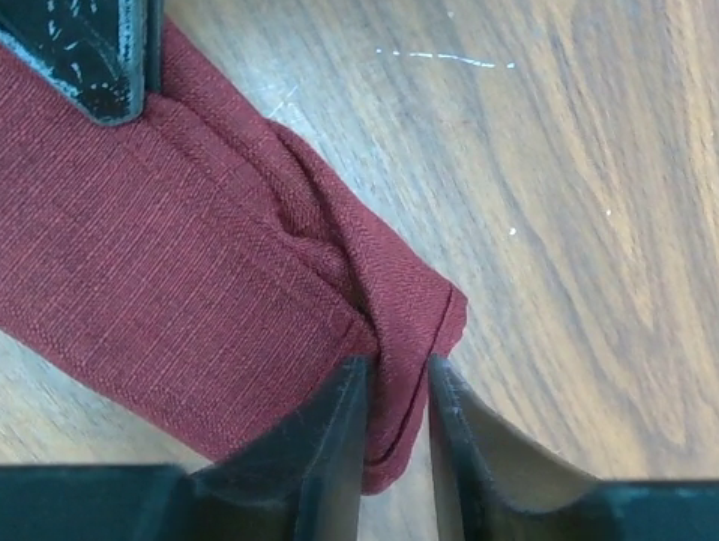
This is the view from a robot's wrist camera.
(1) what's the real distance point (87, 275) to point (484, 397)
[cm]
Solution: Straight-line distance, point (87, 275) to point (484, 397): 13.2 centimeters.
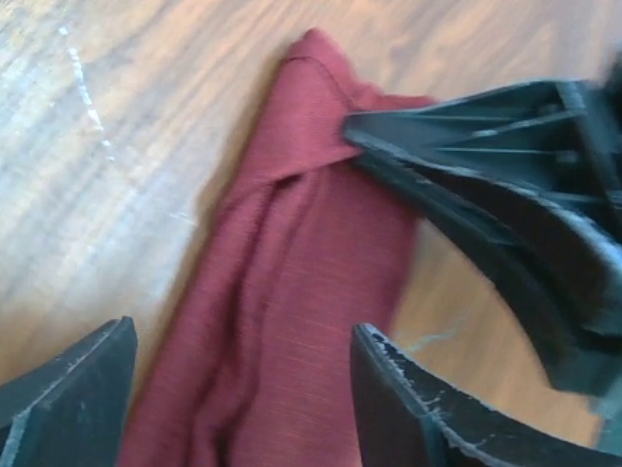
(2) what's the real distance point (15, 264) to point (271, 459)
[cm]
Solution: Straight-line distance, point (15, 264) to point (271, 459): 10.6 centimeters.
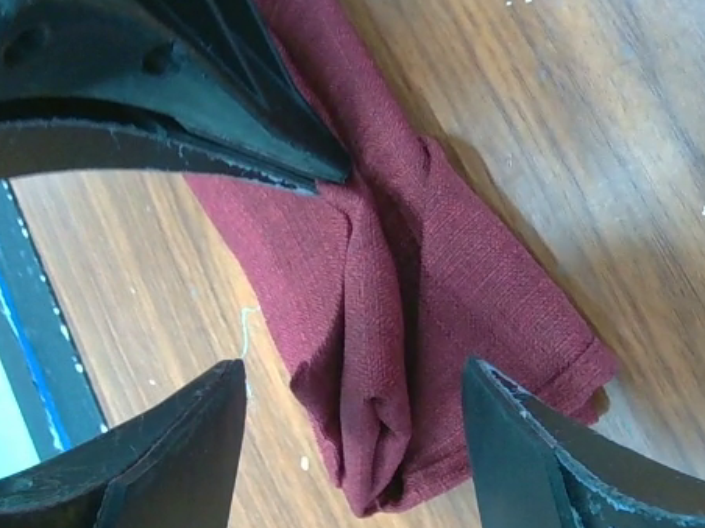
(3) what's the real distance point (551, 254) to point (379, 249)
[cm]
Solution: Straight-line distance, point (551, 254) to point (379, 249): 4.6 centimeters.
